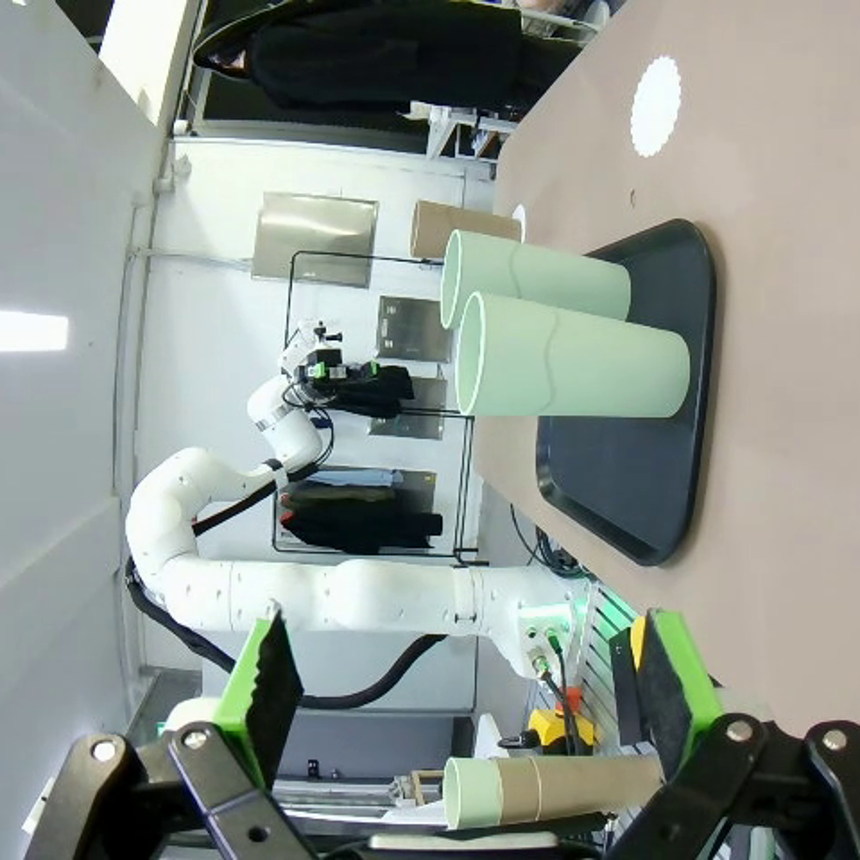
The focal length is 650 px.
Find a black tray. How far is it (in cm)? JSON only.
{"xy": [615, 473], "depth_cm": 56.6}
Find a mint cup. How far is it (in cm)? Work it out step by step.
Position in the image: (531, 359)
Edges: (571, 414), (573, 310)
Apparent size = sqrt((573 - 571)^2 + (414 - 310)^2) = 104 px
Real size: about 7.2 cm
Depth = focal length * real size / apparent size = 650 * 7.2 / 104 = 45.0 cm
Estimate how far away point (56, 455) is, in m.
2.946
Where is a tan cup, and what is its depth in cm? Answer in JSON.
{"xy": [427, 249], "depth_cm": 92.5}
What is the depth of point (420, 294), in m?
4.305
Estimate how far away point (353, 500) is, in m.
4.015
